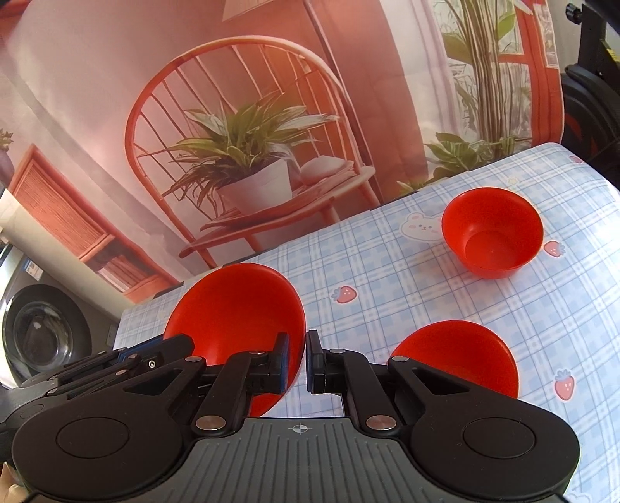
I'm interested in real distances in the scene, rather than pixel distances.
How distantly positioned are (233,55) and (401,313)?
419 millimetres

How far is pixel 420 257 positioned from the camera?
0.323 meters

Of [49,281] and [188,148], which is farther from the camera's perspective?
[49,281]

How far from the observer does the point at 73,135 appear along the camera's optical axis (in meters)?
0.370

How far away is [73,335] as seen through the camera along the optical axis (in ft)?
3.372

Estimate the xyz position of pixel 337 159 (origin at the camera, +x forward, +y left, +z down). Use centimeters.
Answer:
(50.6, -7.6, -20.4)

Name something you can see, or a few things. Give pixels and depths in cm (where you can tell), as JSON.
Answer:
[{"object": "washing machine", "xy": [39, 332]}, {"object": "deeper red bowl", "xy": [492, 239], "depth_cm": 28.2}]

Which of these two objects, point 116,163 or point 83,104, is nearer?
point 83,104

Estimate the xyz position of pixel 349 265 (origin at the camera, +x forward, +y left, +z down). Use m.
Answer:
(0.366, -0.068, -0.006)

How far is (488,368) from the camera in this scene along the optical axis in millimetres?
194

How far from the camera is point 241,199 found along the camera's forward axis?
54.1cm

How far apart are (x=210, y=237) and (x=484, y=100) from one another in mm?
644

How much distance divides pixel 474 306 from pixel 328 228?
24.4 cm

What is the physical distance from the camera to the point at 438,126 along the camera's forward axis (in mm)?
454

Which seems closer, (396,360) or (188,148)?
(396,360)

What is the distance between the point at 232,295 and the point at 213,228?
433 mm

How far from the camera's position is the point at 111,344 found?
1.245 m

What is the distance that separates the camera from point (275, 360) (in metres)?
0.099
